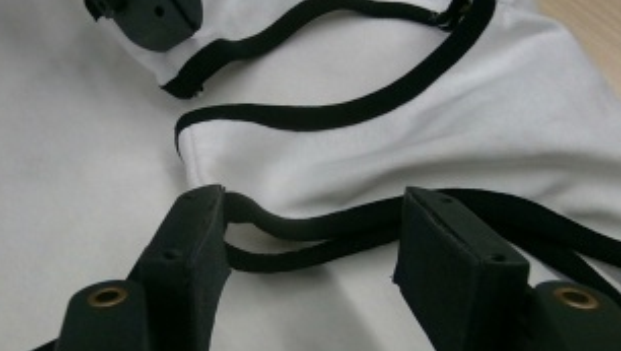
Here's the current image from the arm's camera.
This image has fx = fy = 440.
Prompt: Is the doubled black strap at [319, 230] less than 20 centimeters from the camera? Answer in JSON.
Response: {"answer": true}

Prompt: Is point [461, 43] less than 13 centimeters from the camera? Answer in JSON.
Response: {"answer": false}

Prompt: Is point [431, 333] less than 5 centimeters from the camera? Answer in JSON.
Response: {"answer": false}

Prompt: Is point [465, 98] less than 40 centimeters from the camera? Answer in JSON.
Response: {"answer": true}

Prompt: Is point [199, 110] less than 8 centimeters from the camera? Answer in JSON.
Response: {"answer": false}

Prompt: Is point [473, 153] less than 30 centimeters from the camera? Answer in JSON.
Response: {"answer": true}

